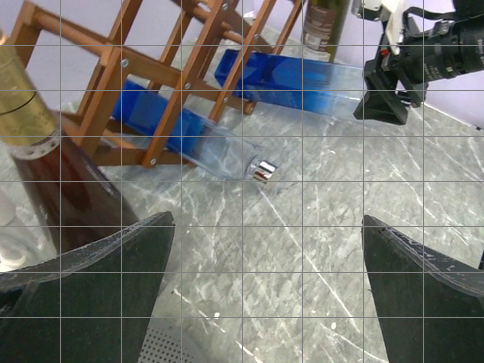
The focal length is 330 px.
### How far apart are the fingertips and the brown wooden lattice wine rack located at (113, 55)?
24.3 cm

